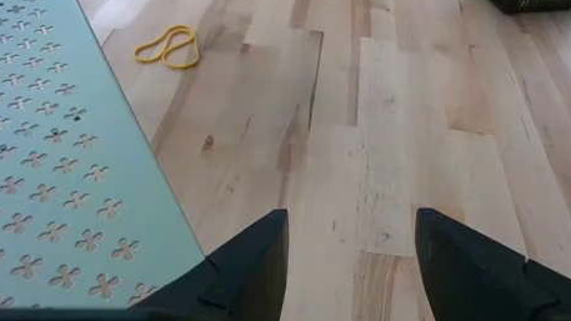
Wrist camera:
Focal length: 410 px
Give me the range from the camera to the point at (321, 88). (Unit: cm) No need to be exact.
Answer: The point at (321, 88) has a depth from the camera of 40cm.
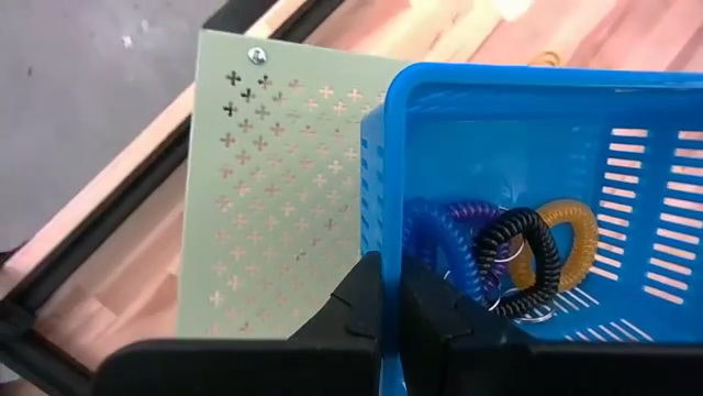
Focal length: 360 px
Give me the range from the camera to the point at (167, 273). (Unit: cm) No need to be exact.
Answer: The point at (167, 273) has a depth from the camera of 31cm.
